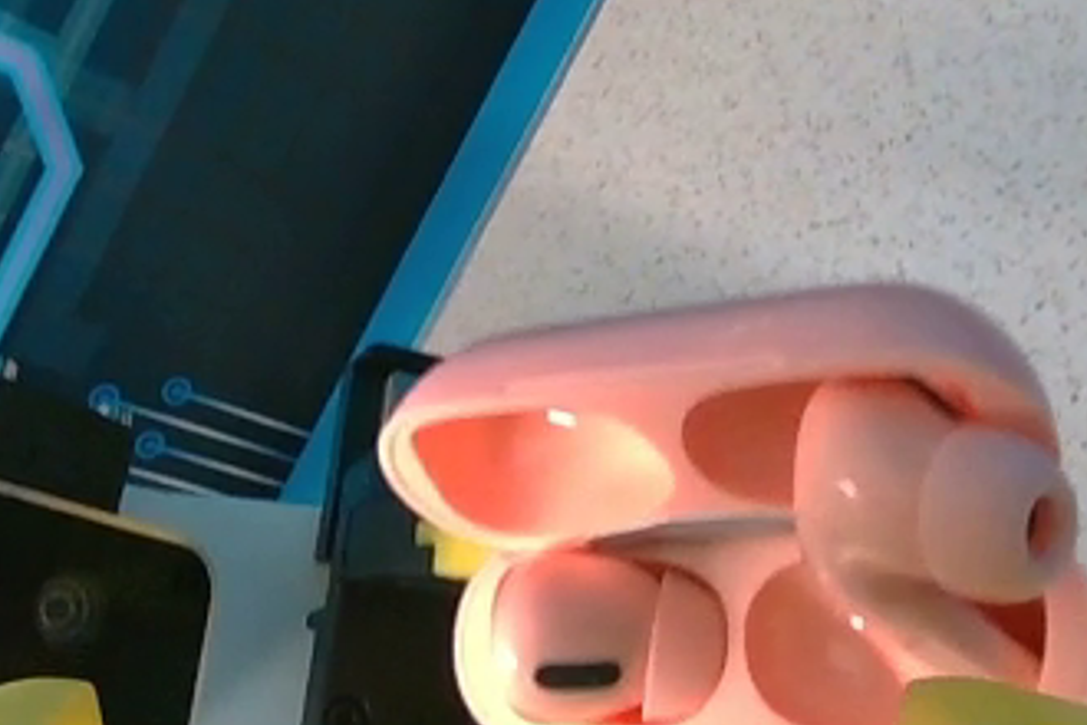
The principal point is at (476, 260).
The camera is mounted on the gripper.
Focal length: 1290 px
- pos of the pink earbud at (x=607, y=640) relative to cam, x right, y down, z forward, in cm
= (1.2, 3.4, 11.5)
